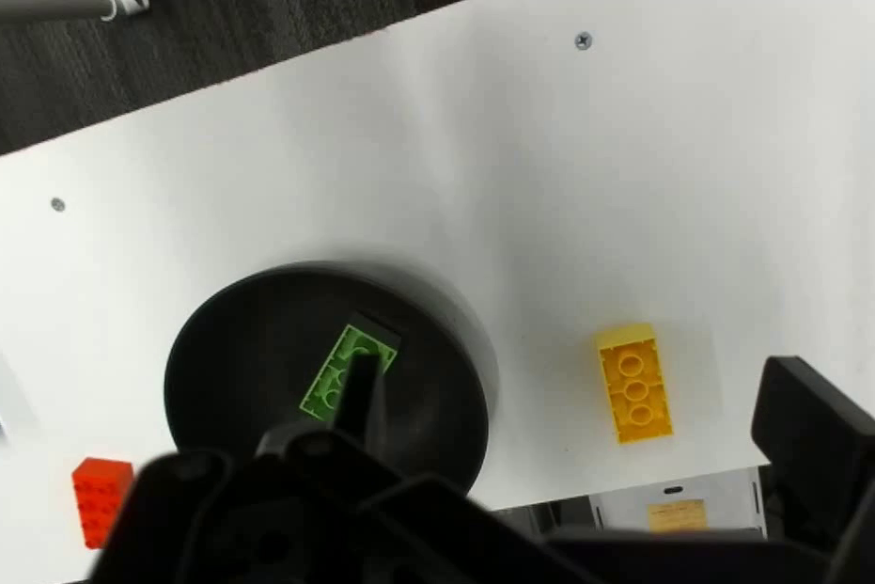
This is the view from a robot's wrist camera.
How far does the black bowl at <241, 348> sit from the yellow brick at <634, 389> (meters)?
The distance is about 0.226 meters.
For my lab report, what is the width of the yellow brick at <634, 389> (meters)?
Roughly 0.033 meters.
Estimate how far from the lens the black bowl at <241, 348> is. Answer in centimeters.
Somewhere near 39.5 centimeters.
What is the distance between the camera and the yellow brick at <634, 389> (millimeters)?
Depth: 394 millimeters.
